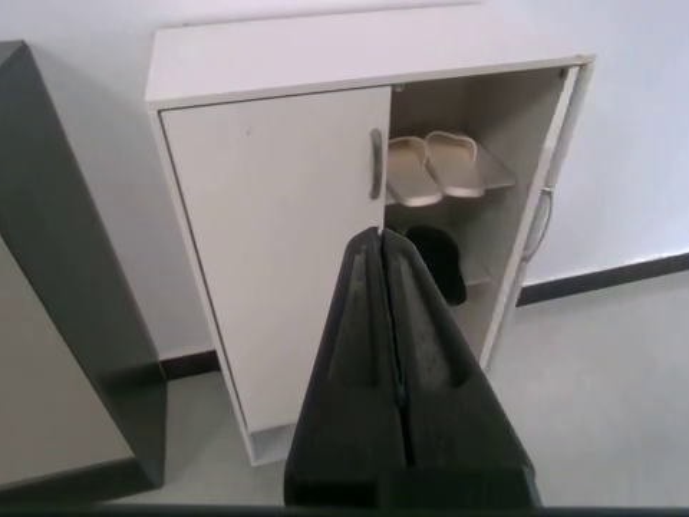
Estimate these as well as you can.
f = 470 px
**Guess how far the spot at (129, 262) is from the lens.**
799 mm

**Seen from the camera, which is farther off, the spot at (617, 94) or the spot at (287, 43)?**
the spot at (617, 94)

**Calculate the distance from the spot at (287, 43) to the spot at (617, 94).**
603 mm

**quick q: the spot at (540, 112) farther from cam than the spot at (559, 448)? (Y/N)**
N

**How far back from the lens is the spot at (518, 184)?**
638 mm

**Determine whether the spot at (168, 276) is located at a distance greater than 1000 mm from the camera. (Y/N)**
N

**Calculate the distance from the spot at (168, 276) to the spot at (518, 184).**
585 mm

